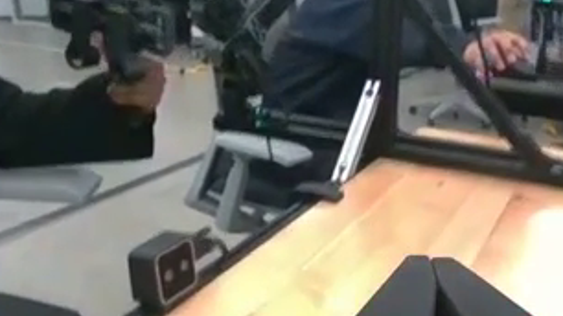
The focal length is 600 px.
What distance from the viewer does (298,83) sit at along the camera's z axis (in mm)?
1561

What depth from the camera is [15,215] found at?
8.562ft

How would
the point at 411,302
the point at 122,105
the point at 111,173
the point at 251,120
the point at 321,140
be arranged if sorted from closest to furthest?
the point at 411,302, the point at 122,105, the point at 321,140, the point at 251,120, the point at 111,173

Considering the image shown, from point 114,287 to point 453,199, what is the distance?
63.57 inches

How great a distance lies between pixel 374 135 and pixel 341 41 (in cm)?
73.3

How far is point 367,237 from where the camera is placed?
0.60 metres

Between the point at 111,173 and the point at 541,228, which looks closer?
the point at 541,228

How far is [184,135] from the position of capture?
3.57 metres

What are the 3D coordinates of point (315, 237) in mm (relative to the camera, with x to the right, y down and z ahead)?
(36, 80, 600)

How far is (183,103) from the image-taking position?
421.2 centimetres

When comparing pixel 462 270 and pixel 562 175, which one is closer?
pixel 462 270

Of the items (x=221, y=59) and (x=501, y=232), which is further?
(x=221, y=59)

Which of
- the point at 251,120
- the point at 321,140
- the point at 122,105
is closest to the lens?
the point at 122,105

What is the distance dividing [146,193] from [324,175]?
82.54 inches

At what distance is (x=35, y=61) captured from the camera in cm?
429.1

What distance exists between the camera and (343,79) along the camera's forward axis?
150.8 cm

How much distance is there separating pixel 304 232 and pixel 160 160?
2649mm

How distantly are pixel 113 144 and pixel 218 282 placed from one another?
1.122 feet

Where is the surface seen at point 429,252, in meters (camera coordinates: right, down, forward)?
(0.143, 0.092, 0.563)

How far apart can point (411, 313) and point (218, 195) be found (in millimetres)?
1647

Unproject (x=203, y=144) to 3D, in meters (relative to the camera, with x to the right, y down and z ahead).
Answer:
(-0.413, -0.073, 3.422)

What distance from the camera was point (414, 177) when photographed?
0.75 m

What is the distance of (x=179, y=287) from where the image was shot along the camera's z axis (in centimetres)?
48.4
